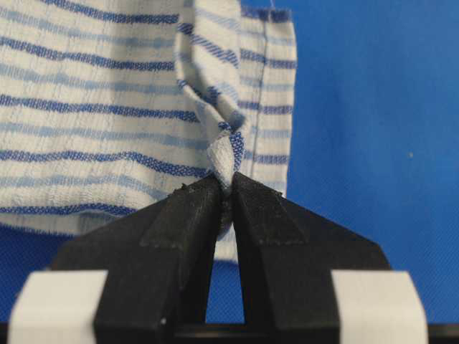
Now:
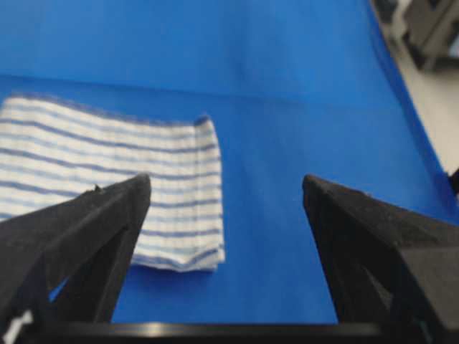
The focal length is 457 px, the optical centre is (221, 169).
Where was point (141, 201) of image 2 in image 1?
on the gripper
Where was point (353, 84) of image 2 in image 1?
out of view
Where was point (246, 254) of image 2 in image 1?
hidden
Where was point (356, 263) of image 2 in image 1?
on the gripper
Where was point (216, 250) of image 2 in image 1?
hidden
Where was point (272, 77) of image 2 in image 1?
out of view
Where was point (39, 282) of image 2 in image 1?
on the gripper
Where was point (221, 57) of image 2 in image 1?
out of view
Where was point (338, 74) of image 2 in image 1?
out of view
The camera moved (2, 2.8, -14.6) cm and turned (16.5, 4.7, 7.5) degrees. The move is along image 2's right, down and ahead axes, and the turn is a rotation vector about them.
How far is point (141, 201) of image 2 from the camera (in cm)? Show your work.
Same point in image 1: it moves with the camera, so can't triangulate
Depth ≈ 15.5 cm
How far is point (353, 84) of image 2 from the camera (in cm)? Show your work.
Same point in image 1: out of view, so can't triangulate
Depth ≈ 50.5 cm
